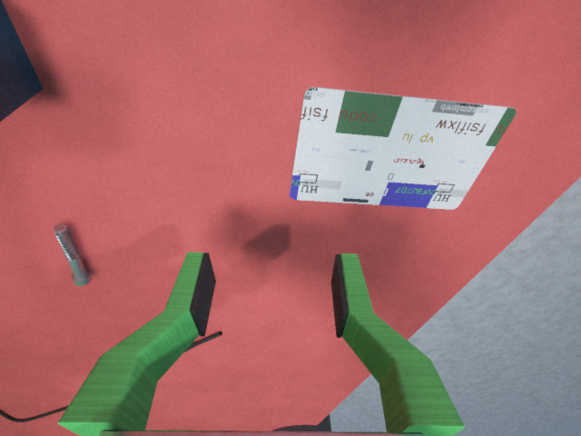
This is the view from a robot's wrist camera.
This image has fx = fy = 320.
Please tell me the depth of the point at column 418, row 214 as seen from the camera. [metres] 0.167 m.
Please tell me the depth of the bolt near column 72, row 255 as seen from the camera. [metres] 0.167 m.
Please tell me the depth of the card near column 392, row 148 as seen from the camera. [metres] 0.138 m.
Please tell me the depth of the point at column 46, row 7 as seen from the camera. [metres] 0.099 m.
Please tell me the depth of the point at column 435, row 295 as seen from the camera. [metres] 0.221 m.
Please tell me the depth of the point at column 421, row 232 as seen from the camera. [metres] 0.177 m.
